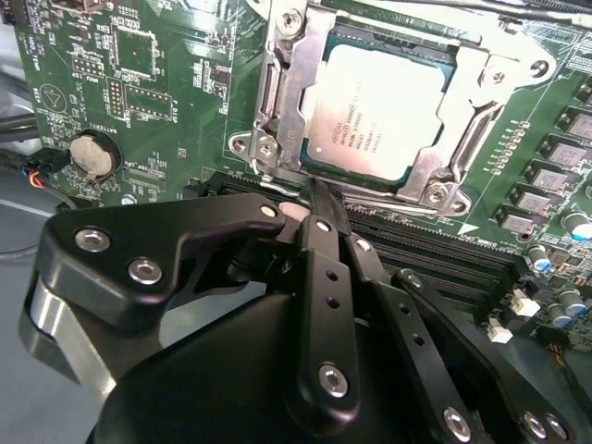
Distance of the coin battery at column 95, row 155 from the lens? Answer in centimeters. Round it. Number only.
16
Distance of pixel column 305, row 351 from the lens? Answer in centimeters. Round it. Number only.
7
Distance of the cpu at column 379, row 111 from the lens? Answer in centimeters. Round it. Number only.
13
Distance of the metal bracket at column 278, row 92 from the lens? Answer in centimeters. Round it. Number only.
13
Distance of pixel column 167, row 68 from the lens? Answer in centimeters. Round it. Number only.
14
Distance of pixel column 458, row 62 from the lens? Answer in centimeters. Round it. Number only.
12
